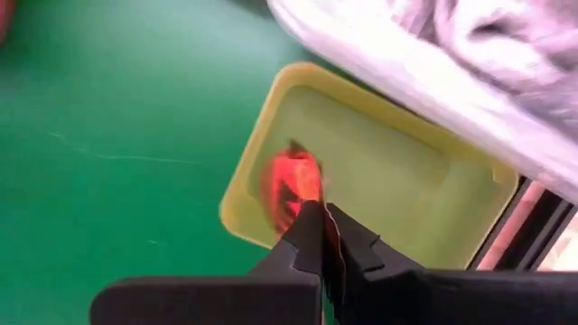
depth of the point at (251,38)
24.5 cm
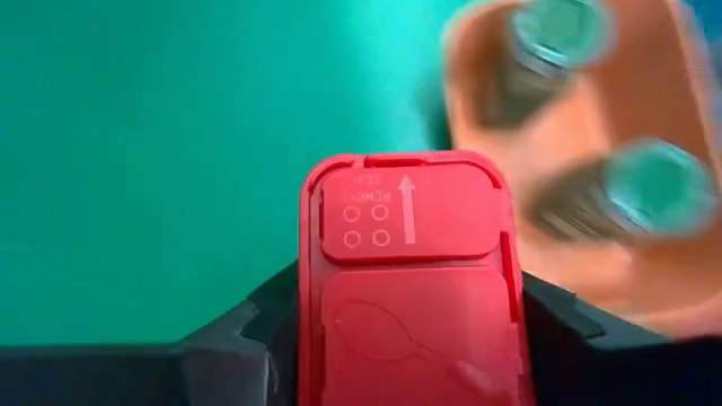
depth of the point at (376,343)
7.0 cm
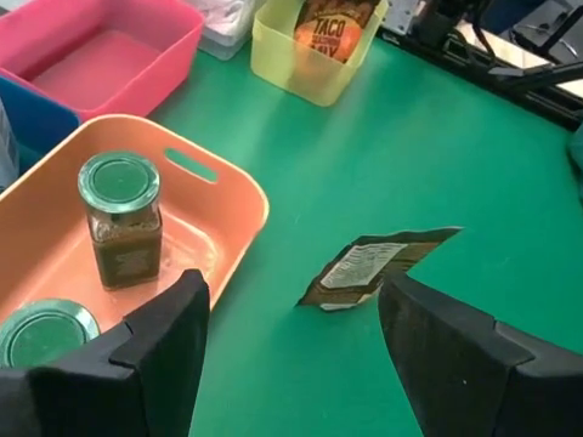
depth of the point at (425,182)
46.3 cm
